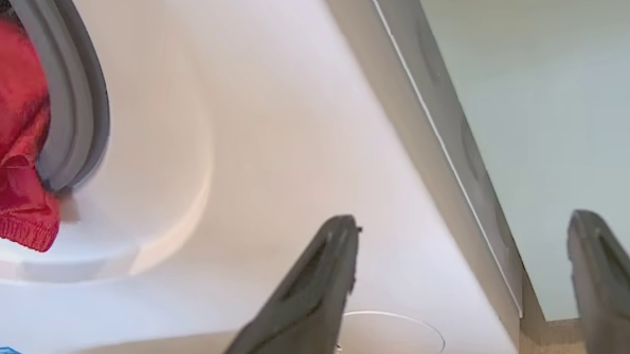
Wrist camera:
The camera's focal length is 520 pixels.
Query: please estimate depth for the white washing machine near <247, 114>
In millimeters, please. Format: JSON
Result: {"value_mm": 295}
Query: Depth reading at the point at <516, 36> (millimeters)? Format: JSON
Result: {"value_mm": 221}
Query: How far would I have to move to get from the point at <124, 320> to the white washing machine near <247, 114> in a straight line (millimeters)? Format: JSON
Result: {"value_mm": 322}
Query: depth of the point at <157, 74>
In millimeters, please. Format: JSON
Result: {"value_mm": 316}
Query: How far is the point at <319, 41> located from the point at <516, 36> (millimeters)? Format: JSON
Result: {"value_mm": 93}
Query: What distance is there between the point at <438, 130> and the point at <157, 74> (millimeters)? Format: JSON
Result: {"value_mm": 161}
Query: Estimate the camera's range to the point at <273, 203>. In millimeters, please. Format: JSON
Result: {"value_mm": 349}
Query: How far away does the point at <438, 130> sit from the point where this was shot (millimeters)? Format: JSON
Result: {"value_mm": 283}
